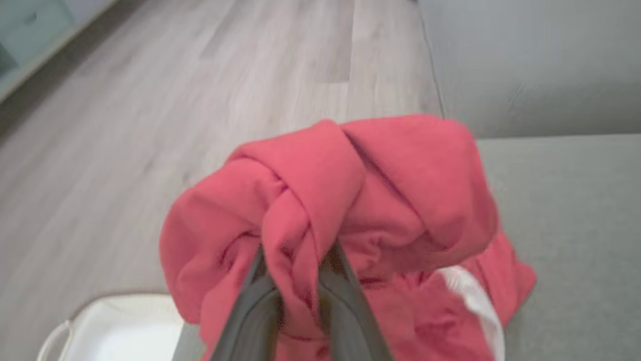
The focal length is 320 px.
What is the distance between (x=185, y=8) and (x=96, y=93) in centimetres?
91.3

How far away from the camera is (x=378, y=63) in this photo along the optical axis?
1.271m

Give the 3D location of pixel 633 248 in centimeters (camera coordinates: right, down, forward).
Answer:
(26.8, 5.8, 27.6)

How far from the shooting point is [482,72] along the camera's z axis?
0.617m

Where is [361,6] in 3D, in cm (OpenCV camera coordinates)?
(19.8, -84.9, 163.7)

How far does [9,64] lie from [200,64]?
2.884 feet

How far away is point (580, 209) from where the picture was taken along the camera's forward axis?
0.312m

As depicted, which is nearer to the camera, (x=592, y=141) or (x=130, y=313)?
(x=592, y=141)

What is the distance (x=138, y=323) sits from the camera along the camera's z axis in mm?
584

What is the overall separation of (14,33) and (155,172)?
3.616ft

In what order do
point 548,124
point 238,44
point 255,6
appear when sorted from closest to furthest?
point 548,124 < point 238,44 < point 255,6

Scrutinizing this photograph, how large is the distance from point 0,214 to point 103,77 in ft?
2.812

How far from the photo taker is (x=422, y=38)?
1348 millimetres

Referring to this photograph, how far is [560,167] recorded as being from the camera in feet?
1.166

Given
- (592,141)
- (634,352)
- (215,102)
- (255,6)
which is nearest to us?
(634,352)

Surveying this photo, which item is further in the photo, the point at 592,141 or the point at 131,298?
the point at 131,298

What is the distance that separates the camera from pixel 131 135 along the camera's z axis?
118.7 cm

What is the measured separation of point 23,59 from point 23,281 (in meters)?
1.166

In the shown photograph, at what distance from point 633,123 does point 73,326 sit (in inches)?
40.34

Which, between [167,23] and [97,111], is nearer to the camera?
[97,111]

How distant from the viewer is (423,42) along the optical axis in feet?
4.352

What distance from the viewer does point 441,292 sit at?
0.624 feet

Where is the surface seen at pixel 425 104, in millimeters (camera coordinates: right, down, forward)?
(335, -242, 1071)
